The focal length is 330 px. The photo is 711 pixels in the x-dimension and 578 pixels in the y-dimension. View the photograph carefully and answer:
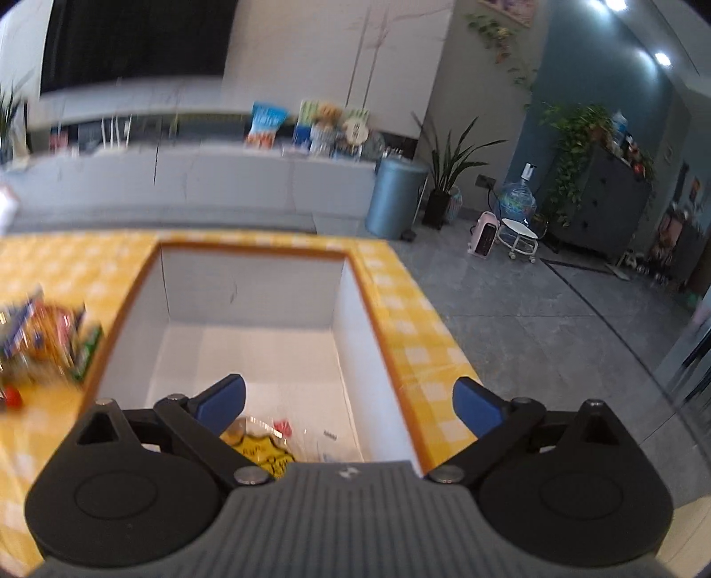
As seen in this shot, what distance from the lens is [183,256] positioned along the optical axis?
0.33 m

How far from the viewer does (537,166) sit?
2070 millimetres

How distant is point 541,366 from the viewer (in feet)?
3.58

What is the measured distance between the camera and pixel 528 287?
1.61m

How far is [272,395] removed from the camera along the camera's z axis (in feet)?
1.05

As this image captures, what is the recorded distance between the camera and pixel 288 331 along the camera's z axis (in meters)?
0.40

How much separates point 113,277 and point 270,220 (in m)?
1.24

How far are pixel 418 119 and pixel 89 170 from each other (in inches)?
75.23

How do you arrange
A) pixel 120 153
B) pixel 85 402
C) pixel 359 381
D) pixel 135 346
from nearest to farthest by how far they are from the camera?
pixel 85 402 → pixel 135 346 → pixel 359 381 → pixel 120 153

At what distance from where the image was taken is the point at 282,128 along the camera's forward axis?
65.59 inches

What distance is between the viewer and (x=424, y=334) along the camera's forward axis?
1.494ft

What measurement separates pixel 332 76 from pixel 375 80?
0.808ft

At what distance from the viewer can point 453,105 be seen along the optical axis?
176.0 centimetres

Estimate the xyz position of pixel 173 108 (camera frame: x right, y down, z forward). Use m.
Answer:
(-0.982, -1.063, 1.432)

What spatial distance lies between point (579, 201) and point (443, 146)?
3.861 ft

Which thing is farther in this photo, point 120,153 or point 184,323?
point 120,153

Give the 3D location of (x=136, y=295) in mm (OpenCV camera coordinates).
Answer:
(-185, -4, 246)

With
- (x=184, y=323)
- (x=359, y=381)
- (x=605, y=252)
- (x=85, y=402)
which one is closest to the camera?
(x=85, y=402)

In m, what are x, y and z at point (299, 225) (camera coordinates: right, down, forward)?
(-0.252, -0.369, 1.616)

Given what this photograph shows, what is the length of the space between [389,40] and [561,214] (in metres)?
1.75

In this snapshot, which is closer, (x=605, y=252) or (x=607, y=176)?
(x=607, y=176)

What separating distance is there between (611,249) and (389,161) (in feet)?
7.91

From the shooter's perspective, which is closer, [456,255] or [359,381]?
[359,381]
